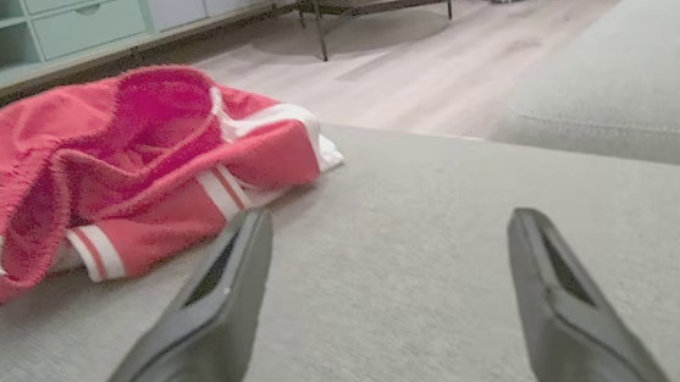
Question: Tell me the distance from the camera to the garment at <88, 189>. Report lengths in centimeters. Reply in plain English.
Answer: Its depth is about 32.8 cm.

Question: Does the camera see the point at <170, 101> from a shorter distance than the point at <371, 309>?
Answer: no

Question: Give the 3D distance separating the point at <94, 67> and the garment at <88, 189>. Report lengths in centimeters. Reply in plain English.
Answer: Around 239.9 cm, point to point.

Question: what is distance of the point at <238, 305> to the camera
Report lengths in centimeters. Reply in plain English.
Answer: Roughly 9.0 cm.

